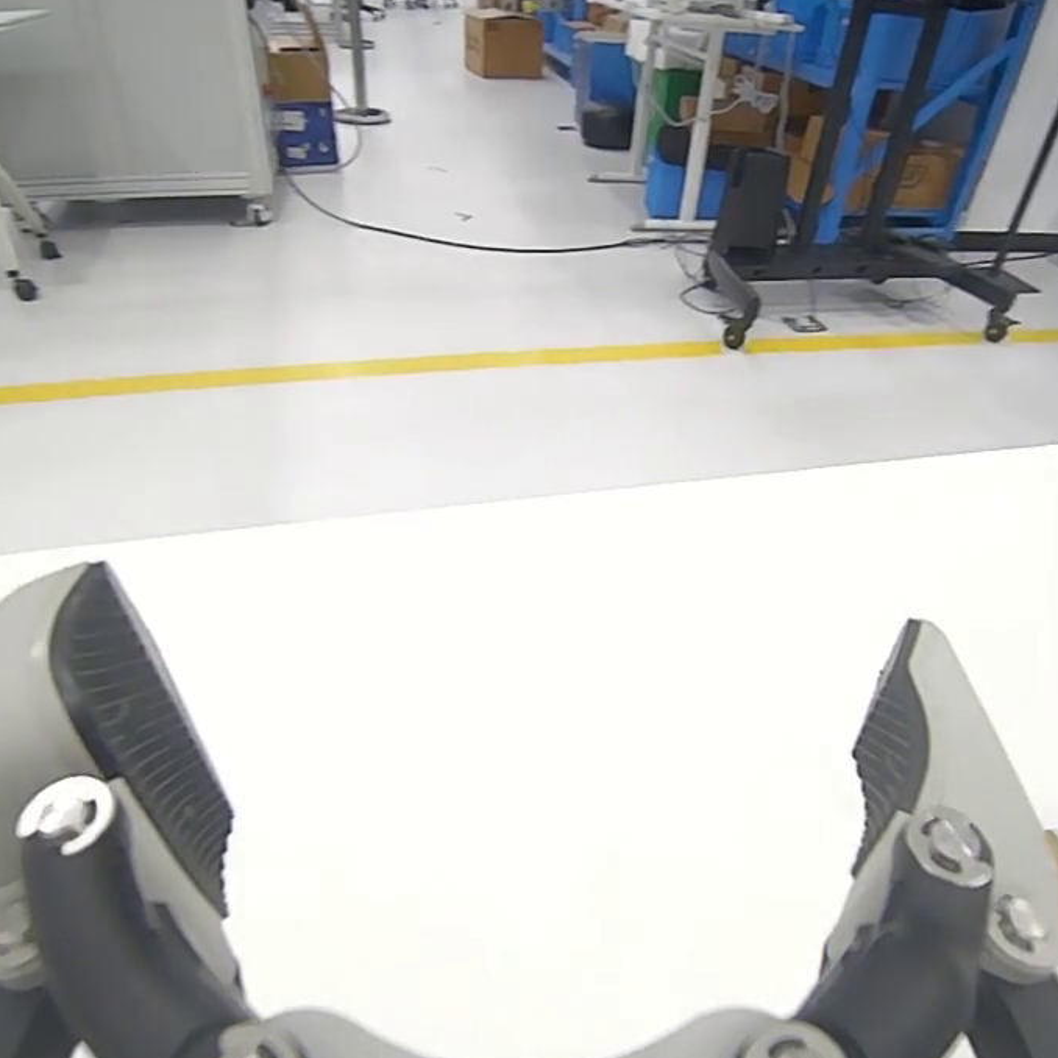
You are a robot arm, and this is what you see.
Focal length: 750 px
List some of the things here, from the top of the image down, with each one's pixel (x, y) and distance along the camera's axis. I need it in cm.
1. cardboard box: [498, 44], 506.1 cm
2. blue storage bin: [601, 69], 397.0 cm
3. cardboard box: [295, 72], 307.5 cm
4. blue storage bin: [306, 136], 324.7 cm
5. cardboard box: [929, 173], 271.3 cm
6. blue storage bin: [665, 183], 302.9 cm

